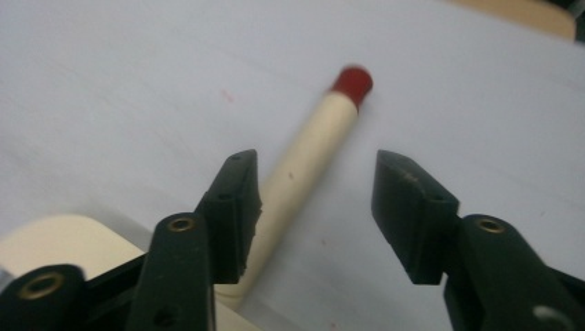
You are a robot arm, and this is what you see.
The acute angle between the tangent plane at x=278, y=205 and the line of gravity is 85 degrees.
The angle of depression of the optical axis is 60 degrees.
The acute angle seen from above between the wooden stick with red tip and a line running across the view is 59 degrees.
